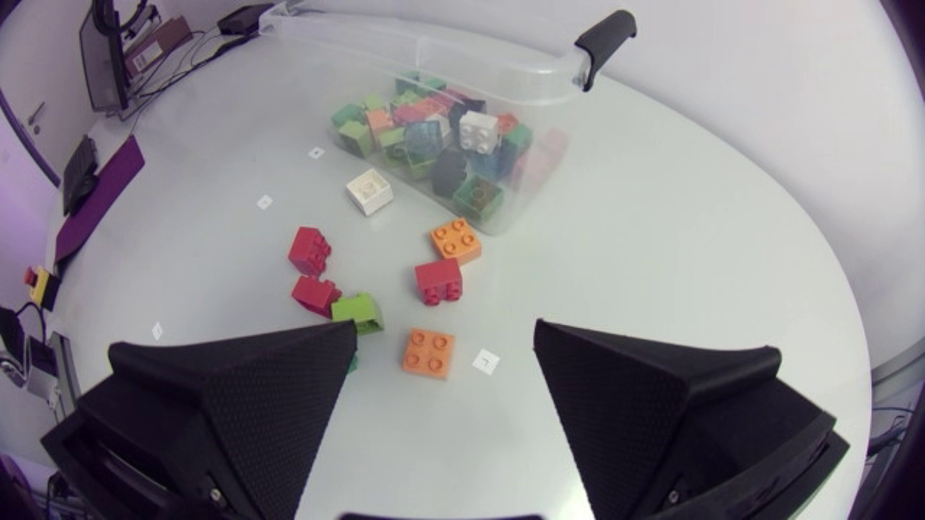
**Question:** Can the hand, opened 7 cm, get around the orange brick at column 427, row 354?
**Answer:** yes

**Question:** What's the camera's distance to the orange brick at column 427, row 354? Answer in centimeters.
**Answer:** 21.8 cm

